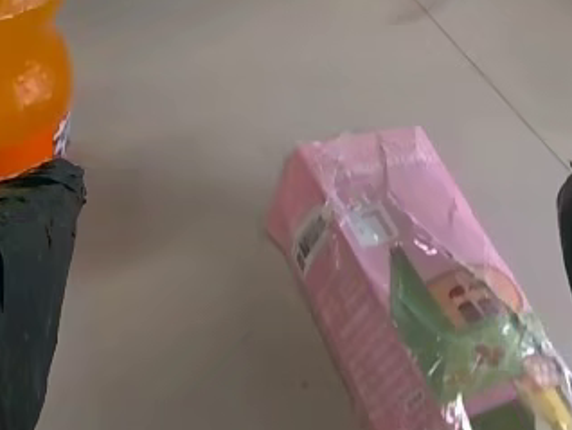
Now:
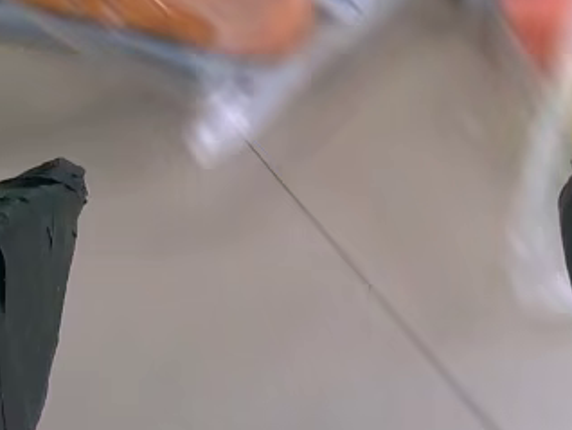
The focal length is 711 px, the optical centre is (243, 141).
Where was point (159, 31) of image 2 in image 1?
out of view
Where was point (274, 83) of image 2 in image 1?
out of view
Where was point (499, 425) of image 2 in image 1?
out of view
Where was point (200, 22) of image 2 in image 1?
out of view
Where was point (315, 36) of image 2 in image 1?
out of view
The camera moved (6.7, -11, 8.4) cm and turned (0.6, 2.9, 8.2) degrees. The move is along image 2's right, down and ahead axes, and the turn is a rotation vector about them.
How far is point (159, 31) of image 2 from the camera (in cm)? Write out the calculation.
In image 1: out of view, so can't triangulate
Depth by eye ≈ 39.2 cm
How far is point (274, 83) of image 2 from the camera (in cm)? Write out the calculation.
In image 1: out of view, so can't triangulate
Depth by eye ≈ 38.9 cm
